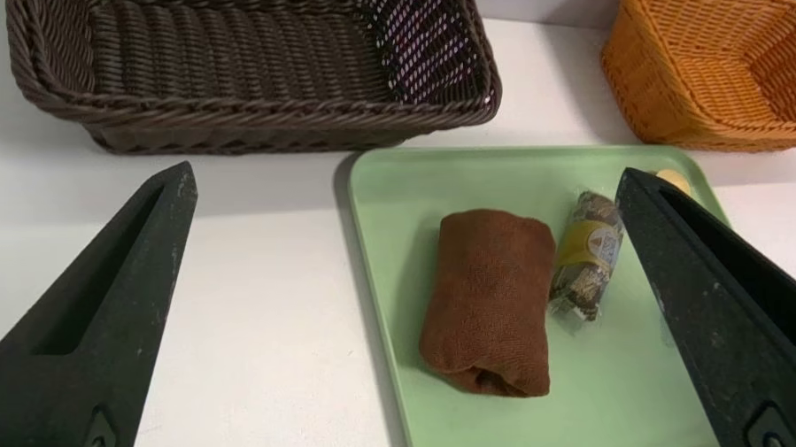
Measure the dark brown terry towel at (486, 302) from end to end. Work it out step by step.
True size ≈ 12.2 cm
Endpoints: (483, 392), (490, 210)
Size in the image = √((490 - 483)² + (392 - 210)²) = 182 px
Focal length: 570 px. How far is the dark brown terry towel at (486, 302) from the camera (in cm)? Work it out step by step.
Distance from the camera = focal length × true size / size in the image = 570 × 12.2 / 182 = 38.2 cm
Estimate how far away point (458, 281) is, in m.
0.371
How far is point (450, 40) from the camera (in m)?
0.430
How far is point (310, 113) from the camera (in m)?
0.331
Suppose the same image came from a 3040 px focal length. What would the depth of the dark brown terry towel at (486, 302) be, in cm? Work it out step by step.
Distance from the camera = focal length × true size / size in the image = 3040 × 12.2 / 182 = 203.8 cm
